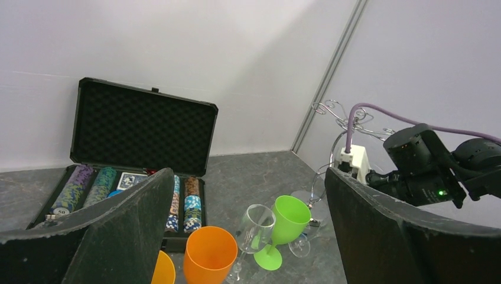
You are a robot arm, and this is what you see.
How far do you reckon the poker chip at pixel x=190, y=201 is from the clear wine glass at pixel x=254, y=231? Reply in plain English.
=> The vector from the poker chip at pixel x=190, y=201 to the clear wine glass at pixel x=254, y=231 has a length of 0.21 meters.
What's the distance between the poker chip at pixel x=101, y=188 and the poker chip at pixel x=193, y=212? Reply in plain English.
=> The poker chip at pixel x=193, y=212 lies at a distance from the poker chip at pixel x=101, y=188 of about 0.21 meters.
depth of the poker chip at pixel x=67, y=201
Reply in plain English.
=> The depth at the poker chip at pixel x=67, y=201 is 0.51 meters.
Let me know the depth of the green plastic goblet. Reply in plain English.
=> Relative to the camera, the green plastic goblet sits at a depth of 0.60 meters.
